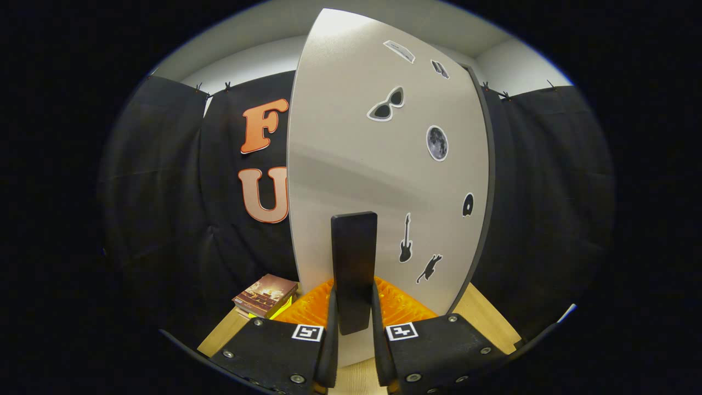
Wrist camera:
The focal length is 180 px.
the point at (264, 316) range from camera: 0.394 m
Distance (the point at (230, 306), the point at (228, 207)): 0.718 m
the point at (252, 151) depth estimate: 0.691 m
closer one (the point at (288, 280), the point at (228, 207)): the point at (288, 280)
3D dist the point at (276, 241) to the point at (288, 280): 0.216 m
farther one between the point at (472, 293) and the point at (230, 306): the point at (230, 306)
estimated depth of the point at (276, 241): 0.741 m
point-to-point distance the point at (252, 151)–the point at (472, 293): 1.264 m
